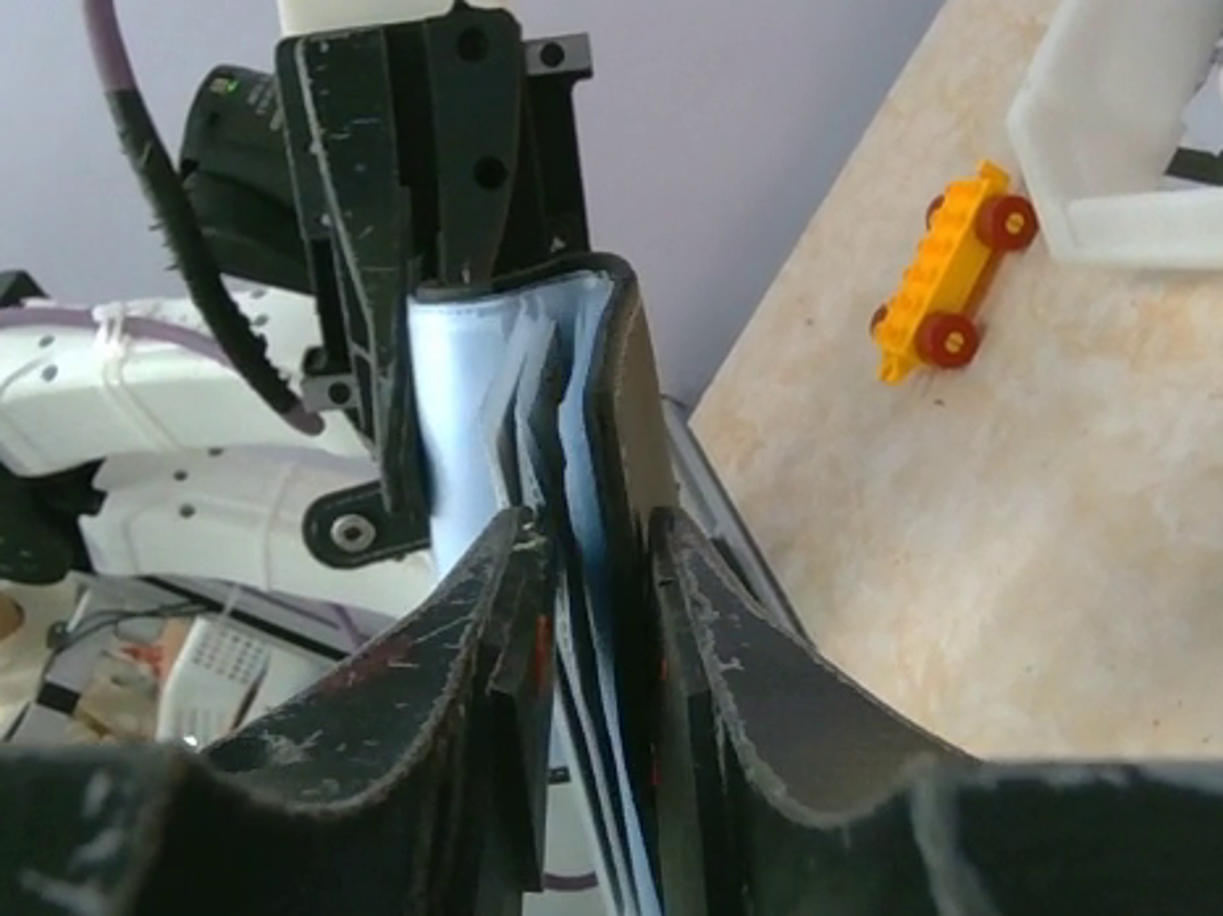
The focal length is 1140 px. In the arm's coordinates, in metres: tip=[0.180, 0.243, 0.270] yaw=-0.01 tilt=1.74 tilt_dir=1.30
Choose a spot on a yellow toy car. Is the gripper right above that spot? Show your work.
Yellow toy car: at (951, 271)
Spot straight below the gripper: right of the image
Gap right in the image ~ -0.039 m
Gap up in the image ~ 0.378 m
Image right, in the arm's axes = (cos(yaw), sin(yaw)) = (cos(-0.01), sin(-0.01)) = (1.000, -0.010)
Image up, in the arm's axes = (-sin(yaw), cos(yaw)) = (0.010, 1.000)
Move = gap right * image right + gap up * image up = -0.039 * (1.000, -0.010) + 0.378 * (0.010, 1.000) = (-0.035, 0.378) m
Goal = tip + move = (0.180, 0.243) + (-0.035, 0.378) = (0.145, 0.621) m
Distance to move = sqrt((-0.035)**2 + 0.378**2) = 0.380 m
Lined up (within 0.02 m)? 0.380 >= 0.02, so no
